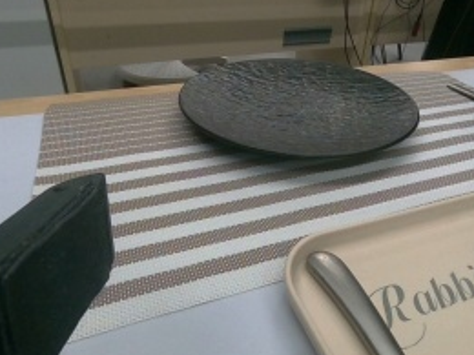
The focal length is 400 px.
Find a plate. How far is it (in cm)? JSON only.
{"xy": [299, 108], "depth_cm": 35.9}
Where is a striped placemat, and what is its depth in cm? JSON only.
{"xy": [217, 204], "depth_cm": 25.0}
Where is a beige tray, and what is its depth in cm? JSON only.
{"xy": [469, 341], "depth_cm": 17.2}
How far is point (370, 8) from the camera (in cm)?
156.7
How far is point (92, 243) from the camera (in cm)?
7.9
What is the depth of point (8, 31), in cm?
114.4
